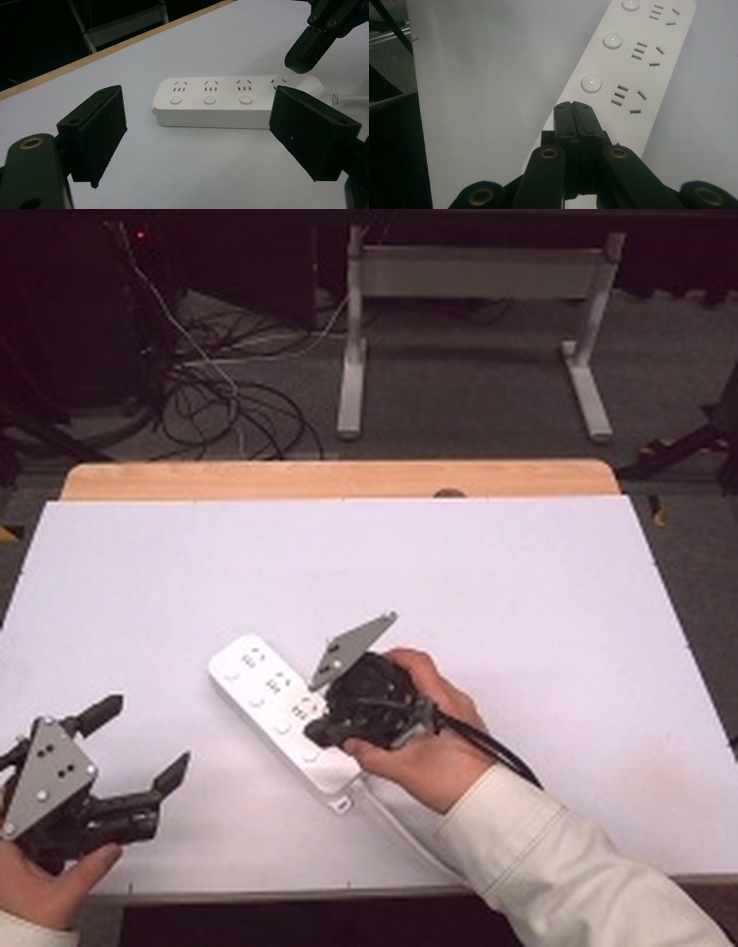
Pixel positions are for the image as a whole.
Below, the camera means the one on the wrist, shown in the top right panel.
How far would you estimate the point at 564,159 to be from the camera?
0.219ft

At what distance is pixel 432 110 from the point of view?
0.192 meters

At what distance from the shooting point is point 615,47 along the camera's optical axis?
6.63 inches

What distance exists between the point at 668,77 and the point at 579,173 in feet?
0.392

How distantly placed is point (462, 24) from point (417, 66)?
66 millimetres

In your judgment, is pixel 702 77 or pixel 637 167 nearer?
pixel 637 167

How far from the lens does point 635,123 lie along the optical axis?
14.6cm

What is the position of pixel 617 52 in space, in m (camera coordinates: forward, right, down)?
(0.168, 0.051, -0.041)

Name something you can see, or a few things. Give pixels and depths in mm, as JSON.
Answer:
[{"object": "strip", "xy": [639, 48], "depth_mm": 168}, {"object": "round button", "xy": [590, 83], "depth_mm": 158}]

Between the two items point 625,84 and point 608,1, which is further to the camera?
point 608,1

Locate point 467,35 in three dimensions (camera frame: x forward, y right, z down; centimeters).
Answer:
(22.2, -9.2, -7.4)

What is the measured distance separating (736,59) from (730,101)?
4.5 cm

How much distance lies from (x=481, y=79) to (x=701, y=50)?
213mm

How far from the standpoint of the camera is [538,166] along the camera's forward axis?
0.063 metres

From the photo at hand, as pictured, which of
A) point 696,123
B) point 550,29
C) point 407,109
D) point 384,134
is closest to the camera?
point 696,123

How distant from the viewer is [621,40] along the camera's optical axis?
0.170 metres

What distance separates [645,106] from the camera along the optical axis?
150mm

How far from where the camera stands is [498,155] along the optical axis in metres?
0.174
